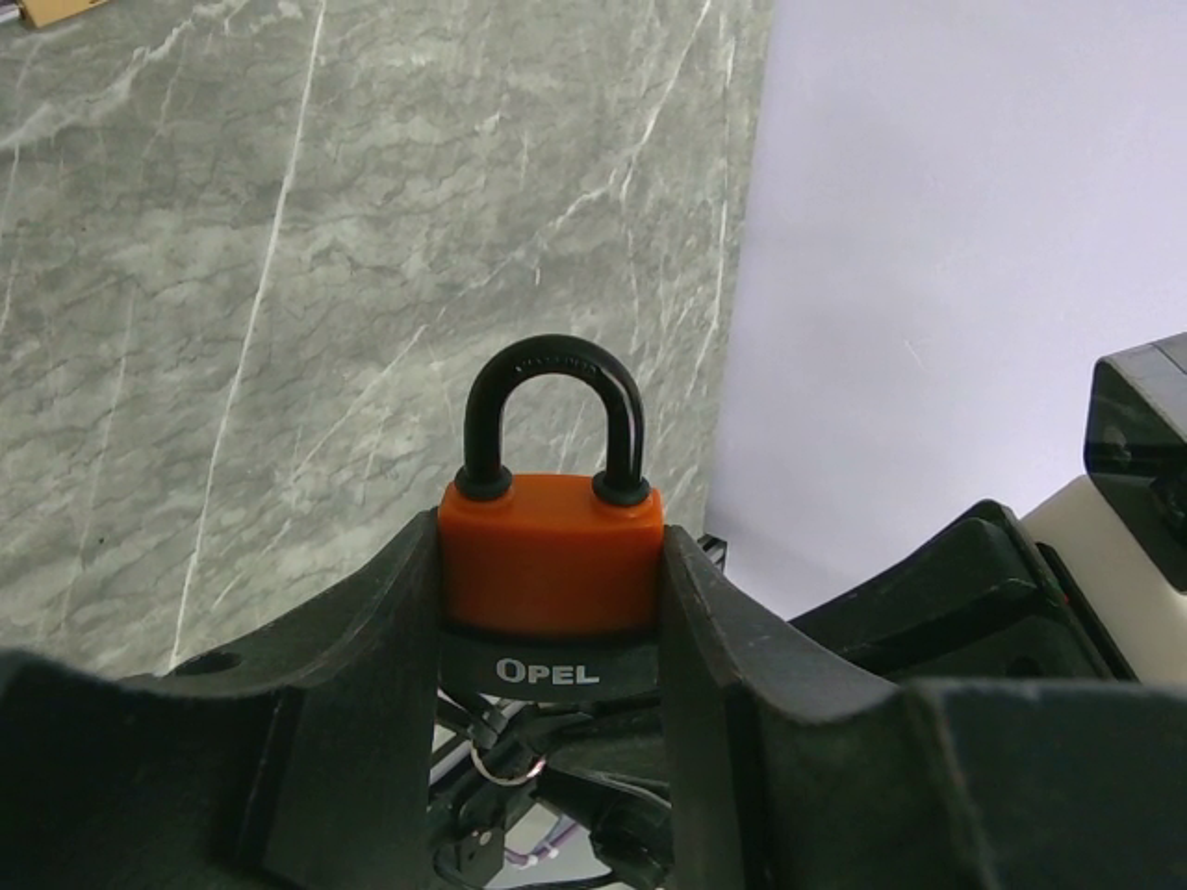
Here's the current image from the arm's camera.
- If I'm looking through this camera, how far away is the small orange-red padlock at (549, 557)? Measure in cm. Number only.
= 12.9
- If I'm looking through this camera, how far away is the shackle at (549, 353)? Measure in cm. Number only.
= 12.4
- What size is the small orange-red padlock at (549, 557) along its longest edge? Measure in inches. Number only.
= 2.6
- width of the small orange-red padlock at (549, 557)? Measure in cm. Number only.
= 4.0
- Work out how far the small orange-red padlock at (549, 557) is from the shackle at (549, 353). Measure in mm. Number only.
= 36
